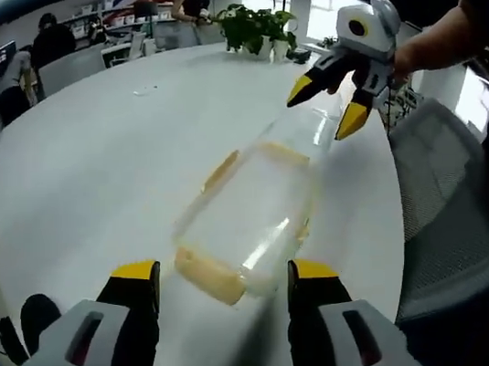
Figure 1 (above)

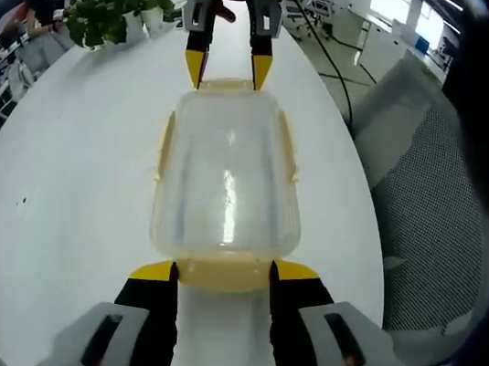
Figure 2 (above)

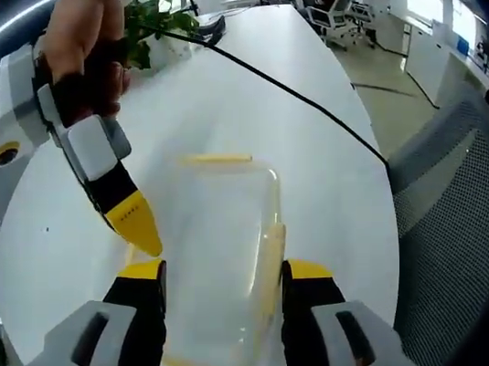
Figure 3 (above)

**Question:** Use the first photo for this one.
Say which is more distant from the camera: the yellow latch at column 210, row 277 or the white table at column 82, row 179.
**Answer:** white table

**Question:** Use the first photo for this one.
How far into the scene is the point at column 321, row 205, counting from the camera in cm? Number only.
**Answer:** 21.2

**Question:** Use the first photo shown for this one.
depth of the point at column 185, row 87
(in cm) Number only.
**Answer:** 43.1

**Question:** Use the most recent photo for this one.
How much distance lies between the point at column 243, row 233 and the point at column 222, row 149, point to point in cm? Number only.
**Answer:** 12.6

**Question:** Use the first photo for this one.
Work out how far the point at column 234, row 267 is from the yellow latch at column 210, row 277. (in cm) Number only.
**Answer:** 2.3

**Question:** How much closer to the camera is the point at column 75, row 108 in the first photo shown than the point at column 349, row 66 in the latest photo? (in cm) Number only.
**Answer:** 144.3

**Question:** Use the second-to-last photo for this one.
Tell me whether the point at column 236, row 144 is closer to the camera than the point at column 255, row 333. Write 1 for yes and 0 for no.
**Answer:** 0

